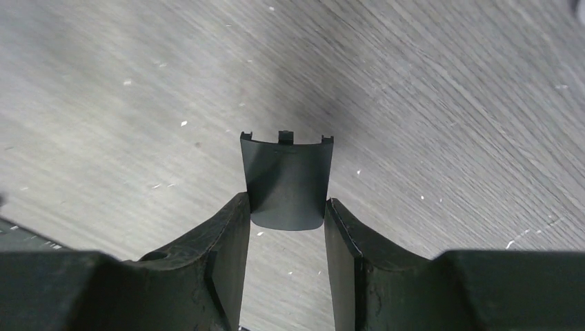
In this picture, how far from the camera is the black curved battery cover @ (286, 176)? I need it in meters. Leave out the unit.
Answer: 0.129
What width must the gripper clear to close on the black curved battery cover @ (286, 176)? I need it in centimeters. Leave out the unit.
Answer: 3.8
